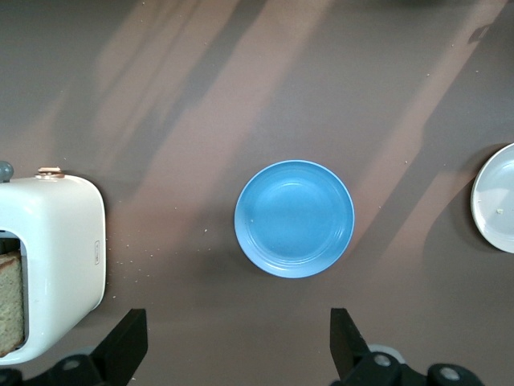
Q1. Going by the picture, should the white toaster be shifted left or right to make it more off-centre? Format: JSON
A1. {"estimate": "left"}

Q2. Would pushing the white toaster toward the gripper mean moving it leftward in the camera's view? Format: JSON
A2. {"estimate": "no"}

